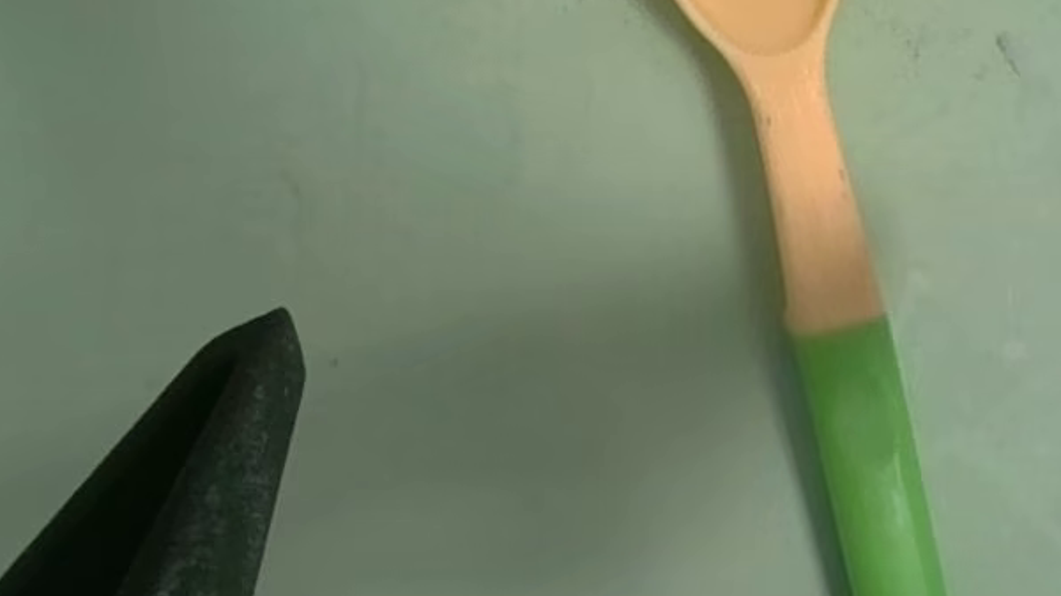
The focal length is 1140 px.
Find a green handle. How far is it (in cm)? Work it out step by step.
Pixel: (846, 361)
Edge pixels: (845, 565), (935, 545)
Size in the image = √((935 − 845)² + (565 − 545)²) = 92 px
Real size ≈ 1.4 cm
Depth = focal length × real size / size in the image = 1140 × 1.4 / 92 = 17.3 cm
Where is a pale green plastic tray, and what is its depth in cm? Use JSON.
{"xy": [108, 69], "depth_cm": 17.1}
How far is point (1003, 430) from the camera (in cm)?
18.3
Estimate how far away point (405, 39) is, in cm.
17.1
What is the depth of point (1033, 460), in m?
0.18
